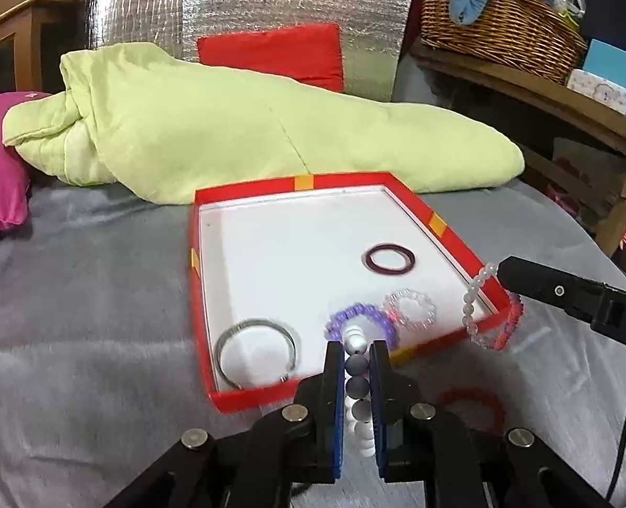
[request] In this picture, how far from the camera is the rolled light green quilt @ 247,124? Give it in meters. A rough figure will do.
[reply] 0.38 m
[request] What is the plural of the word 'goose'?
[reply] The plural of 'goose' is 'geese'.
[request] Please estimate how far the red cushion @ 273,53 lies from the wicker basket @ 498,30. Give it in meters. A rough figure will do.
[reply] 0.59 m
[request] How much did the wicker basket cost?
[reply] I can't tell its price from a photo.
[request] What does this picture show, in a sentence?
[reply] Your gripper holds a beaded loop in front of a shallow red-edged tray with bracelets in it, on a grey-covered surface, while another dark gripper on the right holds a pink and white beaded bracelet.
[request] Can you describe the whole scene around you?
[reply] A shallow white tray with a red border sits on a grey fabric surface, with several bracelets and rings in it. Behind it lie a rolled light green quilt and a red cushion, and a wicker basket stands on a wooden shelf at the upper right. Two dark grippers reach into view, each holding beaded jewelry.
